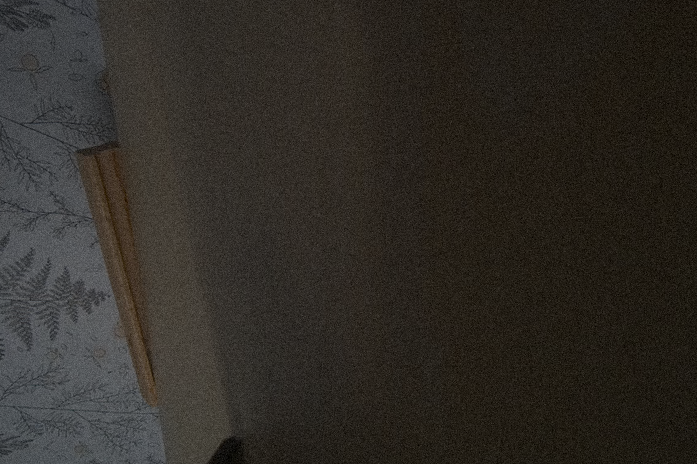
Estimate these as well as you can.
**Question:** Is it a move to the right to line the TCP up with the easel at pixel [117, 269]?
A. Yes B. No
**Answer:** B

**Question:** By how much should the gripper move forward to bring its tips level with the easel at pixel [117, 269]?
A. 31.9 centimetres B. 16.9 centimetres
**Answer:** B

